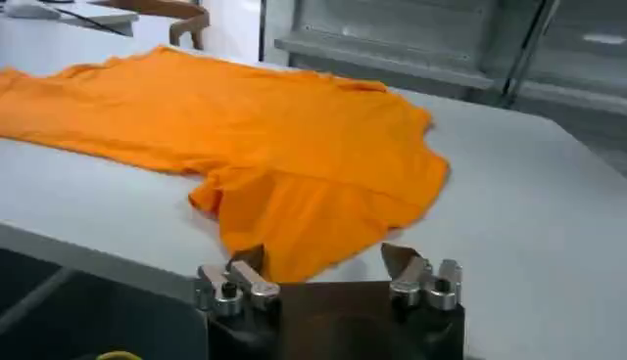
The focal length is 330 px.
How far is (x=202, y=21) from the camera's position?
1.620m

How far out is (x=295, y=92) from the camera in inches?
21.91

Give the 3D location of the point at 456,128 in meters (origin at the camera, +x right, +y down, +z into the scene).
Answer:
(0.224, -0.093, 0.524)

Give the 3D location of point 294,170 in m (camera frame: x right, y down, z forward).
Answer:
(-0.024, -0.016, 0.333)

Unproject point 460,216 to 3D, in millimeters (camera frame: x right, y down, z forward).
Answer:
(137, 29, 309)

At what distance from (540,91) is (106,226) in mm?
1433

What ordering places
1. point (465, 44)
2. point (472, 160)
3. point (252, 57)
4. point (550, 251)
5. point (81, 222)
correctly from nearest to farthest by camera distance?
1. point (81, 222)
2. point (550, 251)
3. point (472, 160)
4. point (465, 44)
5. point (252, 57)

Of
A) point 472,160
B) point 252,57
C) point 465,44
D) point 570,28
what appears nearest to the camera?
point 472,160

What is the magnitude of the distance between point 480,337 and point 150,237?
0.229 meters

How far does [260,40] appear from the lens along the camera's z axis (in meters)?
1.288

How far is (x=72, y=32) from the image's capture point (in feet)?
2.308

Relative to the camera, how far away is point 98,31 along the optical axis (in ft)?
2.443

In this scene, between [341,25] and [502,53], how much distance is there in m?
0.746

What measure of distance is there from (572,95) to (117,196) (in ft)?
4.977

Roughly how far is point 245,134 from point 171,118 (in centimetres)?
9.3

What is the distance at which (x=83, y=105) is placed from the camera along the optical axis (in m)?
0.394

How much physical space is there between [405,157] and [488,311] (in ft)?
0.694

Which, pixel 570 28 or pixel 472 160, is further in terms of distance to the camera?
pixel 570 28

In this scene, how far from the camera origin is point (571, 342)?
20.3cm

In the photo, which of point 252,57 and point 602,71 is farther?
point 252,57

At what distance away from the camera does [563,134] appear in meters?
0.582

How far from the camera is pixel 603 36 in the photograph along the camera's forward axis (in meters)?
1.227

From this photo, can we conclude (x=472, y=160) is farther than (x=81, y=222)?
Yes
